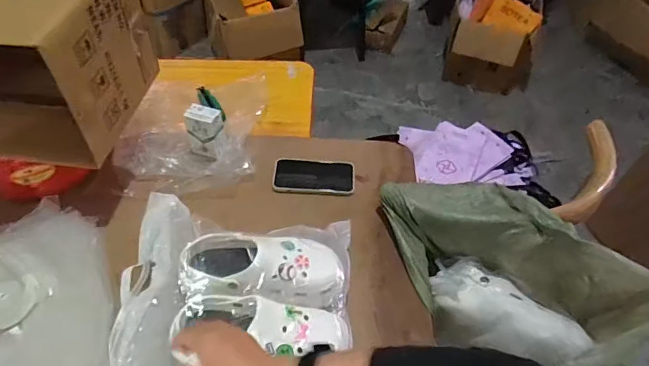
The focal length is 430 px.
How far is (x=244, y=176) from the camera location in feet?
2.687

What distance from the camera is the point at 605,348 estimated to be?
0.590 m

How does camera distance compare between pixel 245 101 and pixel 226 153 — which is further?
pixel 245 101

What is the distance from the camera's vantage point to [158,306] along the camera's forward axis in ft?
2.001

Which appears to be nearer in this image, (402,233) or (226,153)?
(402,233)

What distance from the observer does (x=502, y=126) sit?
5.642 feet

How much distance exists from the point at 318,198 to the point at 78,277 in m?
0.418

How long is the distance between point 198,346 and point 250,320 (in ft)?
0.477

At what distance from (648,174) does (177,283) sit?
1348 mm

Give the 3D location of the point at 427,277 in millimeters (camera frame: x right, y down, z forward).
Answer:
(173, 158, 734)

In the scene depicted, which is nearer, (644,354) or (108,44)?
(108,44)

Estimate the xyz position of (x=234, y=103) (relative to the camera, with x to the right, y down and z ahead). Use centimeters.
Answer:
(-20.9, -18.3, 99.3)

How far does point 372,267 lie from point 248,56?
1300mm

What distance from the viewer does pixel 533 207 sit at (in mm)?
715

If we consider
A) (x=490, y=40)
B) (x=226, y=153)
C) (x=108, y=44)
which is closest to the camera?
(x=108, y=44)

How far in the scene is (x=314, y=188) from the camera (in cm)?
84.4

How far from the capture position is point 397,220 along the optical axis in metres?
0.768

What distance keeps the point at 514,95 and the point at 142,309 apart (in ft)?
5.030

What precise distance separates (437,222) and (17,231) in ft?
2.225

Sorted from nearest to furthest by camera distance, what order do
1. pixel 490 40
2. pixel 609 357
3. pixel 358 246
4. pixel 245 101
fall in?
pixel 609 357 < pixel 358 246 < pixel 245 101 < pixel 490 40

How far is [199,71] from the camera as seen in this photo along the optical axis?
3.436ft

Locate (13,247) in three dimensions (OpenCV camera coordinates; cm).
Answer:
(-48.0, 9.9, 65.7)

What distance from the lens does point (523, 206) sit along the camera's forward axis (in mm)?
715
